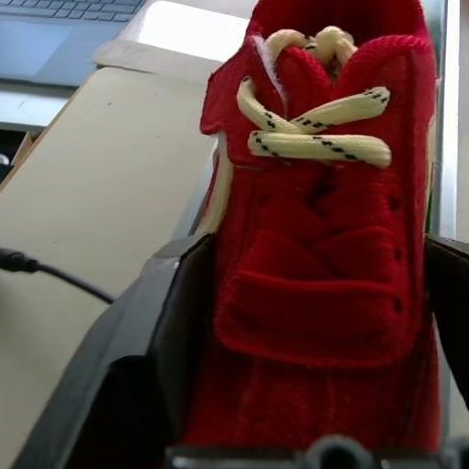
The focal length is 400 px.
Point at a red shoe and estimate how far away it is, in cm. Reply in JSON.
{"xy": [321, 348], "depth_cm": 7.6}
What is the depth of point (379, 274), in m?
0.077
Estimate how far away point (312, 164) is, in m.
0.088
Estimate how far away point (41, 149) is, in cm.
22.5
